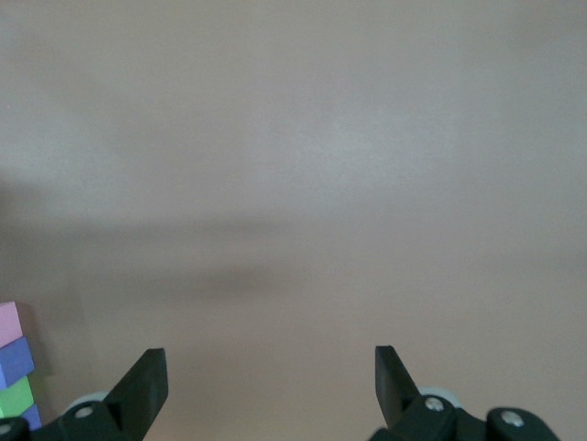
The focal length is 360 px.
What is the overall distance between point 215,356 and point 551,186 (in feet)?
2.021

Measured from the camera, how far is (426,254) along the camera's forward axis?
576mm

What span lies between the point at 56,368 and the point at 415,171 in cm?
68.7

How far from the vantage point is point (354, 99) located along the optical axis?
1.795 ft

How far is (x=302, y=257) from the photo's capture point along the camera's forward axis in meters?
0.578

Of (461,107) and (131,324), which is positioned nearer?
(461,107)

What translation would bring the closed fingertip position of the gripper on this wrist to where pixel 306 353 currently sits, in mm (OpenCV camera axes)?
(29, 161, 434)

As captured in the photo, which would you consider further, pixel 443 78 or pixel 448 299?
pixel 448 299

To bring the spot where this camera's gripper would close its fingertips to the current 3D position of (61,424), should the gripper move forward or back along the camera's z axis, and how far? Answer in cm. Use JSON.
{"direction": "back", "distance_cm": 6.6}

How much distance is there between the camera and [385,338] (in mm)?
593

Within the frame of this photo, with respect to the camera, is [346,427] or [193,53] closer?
[193,53]

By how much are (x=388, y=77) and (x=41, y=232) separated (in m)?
0.608

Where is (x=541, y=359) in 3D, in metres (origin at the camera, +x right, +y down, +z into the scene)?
(0.417, 0.234, 0.597)

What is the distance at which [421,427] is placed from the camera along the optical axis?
0.311ft

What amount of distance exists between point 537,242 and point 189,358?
1.992ft

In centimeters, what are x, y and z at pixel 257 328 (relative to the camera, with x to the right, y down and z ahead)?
(-6.4, 17.8, 59.3)

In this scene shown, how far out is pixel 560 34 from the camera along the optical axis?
0.531 meters

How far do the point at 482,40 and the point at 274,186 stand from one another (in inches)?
15.21

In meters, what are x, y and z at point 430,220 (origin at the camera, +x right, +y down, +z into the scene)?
(0.216, -0.003, 0.569)

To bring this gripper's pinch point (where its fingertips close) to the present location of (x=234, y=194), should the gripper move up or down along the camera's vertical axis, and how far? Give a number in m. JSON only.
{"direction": "up", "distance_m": 0.104}

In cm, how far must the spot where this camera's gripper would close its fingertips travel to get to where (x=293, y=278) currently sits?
42.0

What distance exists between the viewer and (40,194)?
0.567 m

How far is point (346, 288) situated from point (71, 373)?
1.611ft

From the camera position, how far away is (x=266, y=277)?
58.2cm

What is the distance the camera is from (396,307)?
587 mm
